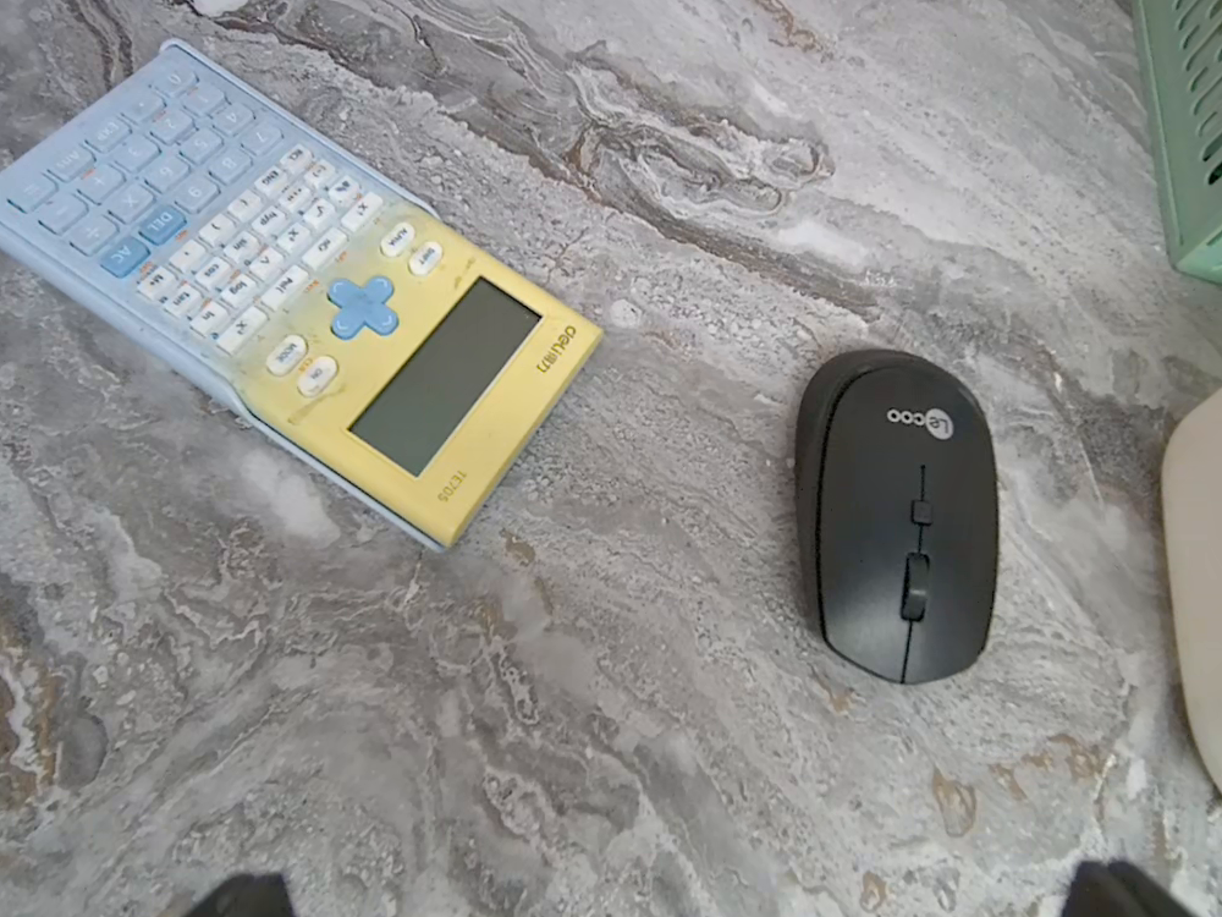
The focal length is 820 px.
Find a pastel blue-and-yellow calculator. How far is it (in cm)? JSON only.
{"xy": [190, 212], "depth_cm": 23.3}
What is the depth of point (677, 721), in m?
0.221
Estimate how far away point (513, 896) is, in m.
0.197
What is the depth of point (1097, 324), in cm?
31.0
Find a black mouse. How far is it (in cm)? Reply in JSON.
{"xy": [898, 487], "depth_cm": 23.1}
